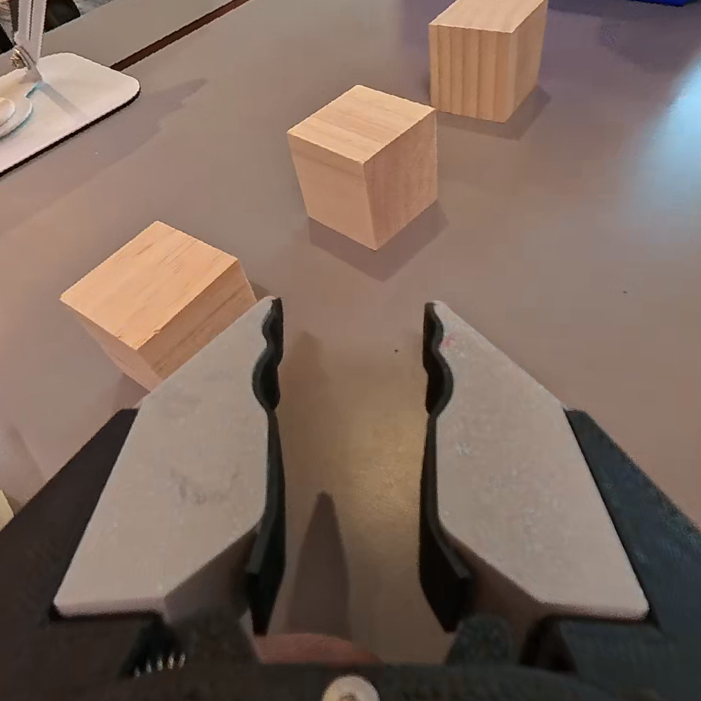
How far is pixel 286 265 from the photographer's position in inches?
10.36

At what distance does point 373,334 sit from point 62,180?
0.264 metres

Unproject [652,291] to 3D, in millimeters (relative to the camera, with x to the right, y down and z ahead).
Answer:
(128, -26, 217)

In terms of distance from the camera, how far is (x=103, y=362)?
24.2 centimetres

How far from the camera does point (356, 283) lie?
249 millimetres

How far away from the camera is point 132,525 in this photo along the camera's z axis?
73 mm

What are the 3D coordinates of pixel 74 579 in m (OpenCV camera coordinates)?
(-0.035, 0.029, 0.066)

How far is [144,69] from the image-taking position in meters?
0.446

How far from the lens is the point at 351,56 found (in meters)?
0.399

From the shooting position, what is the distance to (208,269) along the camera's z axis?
19.4cm

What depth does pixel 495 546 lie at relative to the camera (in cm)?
6.9

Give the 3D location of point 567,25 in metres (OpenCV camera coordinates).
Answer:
(0.159, -0.239, 0.375)

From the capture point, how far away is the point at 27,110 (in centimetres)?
41.0
